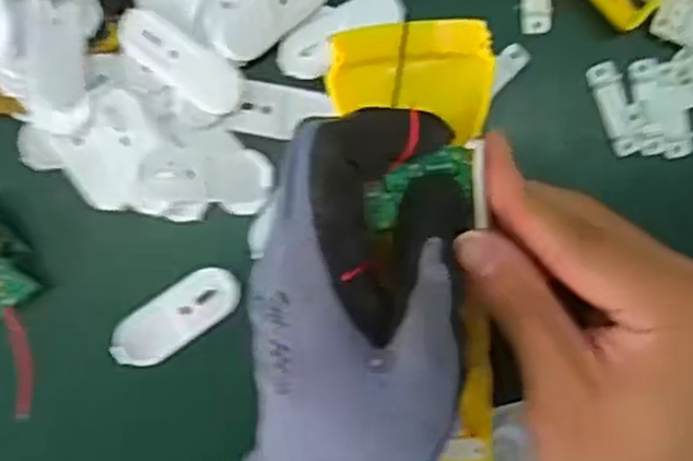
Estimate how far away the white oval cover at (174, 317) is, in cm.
31.3
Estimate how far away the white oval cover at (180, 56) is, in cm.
30.0
